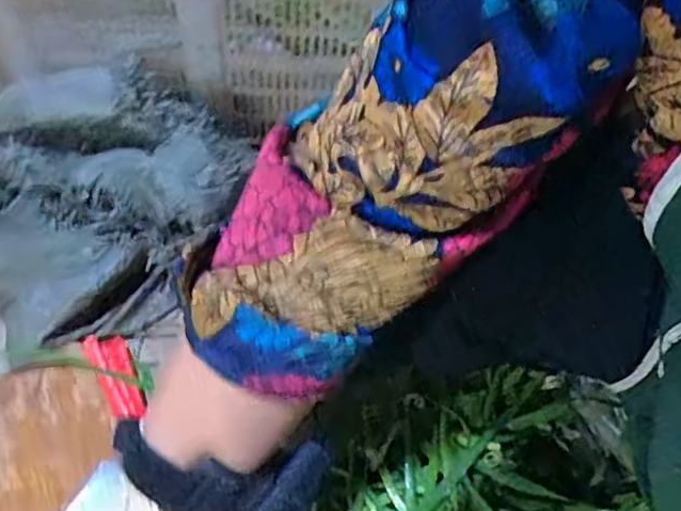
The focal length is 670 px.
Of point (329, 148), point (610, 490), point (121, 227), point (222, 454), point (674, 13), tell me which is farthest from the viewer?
point (121, 227)

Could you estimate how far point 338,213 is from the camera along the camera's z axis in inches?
10.62

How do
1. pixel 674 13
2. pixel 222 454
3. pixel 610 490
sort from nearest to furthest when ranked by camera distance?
pixel 674 13
pixel 222 454
pixel 610 490

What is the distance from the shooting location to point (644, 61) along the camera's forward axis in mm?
218

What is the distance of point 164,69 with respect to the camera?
0.845m

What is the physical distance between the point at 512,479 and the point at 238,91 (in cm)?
58.5

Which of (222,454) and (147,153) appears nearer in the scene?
(222,454)

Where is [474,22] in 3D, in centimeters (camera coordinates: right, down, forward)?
(4.5, -7.8, 22.6)

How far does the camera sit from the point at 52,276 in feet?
2.463

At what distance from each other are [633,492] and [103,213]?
0.618 meters

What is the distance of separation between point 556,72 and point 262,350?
15.7 cm

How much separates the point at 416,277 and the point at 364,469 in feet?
0.956

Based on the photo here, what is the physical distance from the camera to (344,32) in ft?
2.690

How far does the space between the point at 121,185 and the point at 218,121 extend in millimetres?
156

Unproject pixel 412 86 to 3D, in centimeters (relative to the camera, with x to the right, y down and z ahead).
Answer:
(2.6, -6.0, 24.1)

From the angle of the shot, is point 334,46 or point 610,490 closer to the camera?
point 610,490

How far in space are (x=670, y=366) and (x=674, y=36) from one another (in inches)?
7.89

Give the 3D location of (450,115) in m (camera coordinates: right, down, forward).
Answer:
(0.039, -0.050, 0.241)

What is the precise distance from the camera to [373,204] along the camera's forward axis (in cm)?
27.0

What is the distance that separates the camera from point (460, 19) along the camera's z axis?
0.228 meters

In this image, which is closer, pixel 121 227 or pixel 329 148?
pixel 329 148

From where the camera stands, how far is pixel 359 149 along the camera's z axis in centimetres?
26.4

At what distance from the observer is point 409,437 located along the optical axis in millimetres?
529
